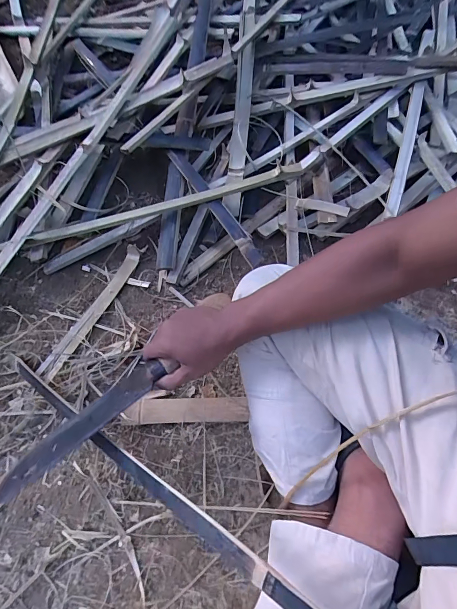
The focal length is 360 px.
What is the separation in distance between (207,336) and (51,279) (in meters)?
0.47

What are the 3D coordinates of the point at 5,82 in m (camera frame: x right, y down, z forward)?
(-0.645, -0.643, 1.044)

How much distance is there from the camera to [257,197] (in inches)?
31.40

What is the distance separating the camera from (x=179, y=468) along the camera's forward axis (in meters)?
0.59

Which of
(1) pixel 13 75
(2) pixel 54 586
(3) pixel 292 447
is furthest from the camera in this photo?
(1) pixel 13 75

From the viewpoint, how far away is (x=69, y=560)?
52.9cm

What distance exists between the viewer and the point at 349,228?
2.740 feet

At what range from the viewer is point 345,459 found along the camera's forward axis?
483 mm

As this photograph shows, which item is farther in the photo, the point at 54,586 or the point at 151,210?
the point at 151,210

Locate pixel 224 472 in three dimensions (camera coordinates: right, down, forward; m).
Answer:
(-0.006, 0.272, 0.584)

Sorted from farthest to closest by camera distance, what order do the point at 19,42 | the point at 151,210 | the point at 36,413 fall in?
1. the point at 19,42
2. the point at 151,210
3. the point at 36,413

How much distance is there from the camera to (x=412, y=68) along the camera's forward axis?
0.79m

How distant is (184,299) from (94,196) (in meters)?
0.35

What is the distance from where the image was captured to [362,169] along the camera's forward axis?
33.22 inches

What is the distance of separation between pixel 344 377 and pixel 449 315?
413 mm

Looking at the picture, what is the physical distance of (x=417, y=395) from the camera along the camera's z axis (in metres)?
0.39

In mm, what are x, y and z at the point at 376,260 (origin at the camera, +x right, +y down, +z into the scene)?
(151, -45, 367)

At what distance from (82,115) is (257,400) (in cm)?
72.2

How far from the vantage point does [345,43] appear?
893 millimetres

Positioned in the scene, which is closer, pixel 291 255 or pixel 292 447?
pixel 292 447

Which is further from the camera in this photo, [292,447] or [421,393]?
[292,447]

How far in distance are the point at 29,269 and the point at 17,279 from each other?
0.03 m

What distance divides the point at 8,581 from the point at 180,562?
0.25 metres
